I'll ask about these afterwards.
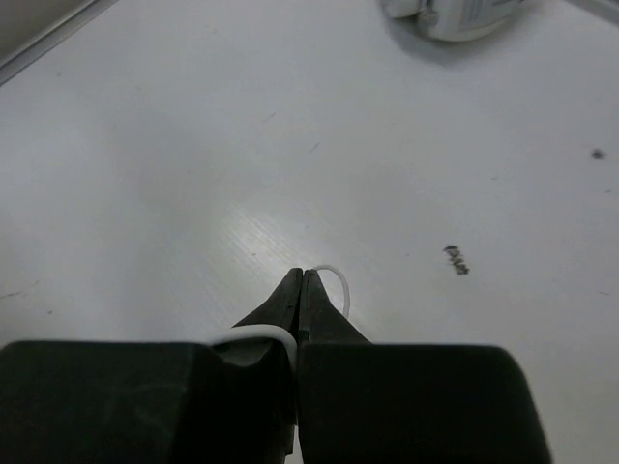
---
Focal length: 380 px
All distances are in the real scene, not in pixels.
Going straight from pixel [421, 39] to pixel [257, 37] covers 7.5 inches.
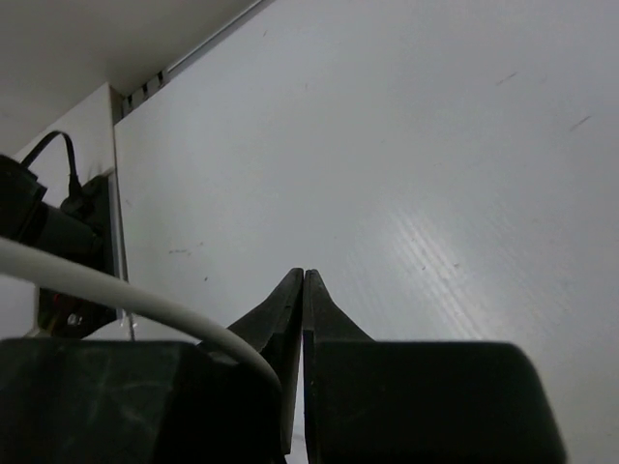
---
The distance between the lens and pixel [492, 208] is 9.6 inches.
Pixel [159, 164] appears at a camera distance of 16.8 inches.
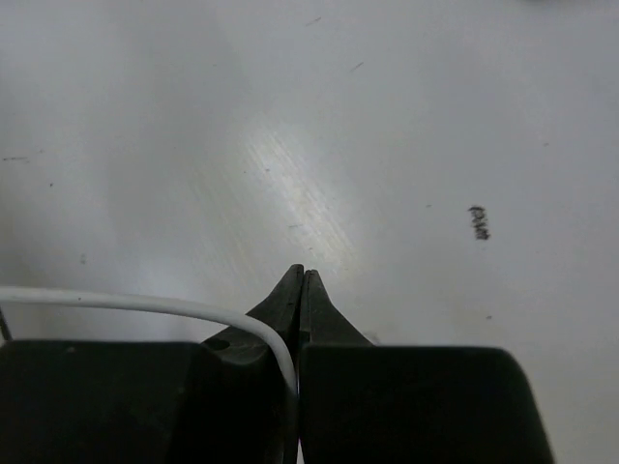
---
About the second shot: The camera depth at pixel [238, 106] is 16.0 inches.
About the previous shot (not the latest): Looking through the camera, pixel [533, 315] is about 8.2 inches away.
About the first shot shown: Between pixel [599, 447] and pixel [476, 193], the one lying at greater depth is pixel [476, 193].
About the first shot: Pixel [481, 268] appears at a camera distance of 12.7 inches.
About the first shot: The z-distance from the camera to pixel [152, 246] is 14.5 inches.
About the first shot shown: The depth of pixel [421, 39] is 16.4 inches.
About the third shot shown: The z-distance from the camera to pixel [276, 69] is 13.9 inches.
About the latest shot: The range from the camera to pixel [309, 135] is 13.3 inches.
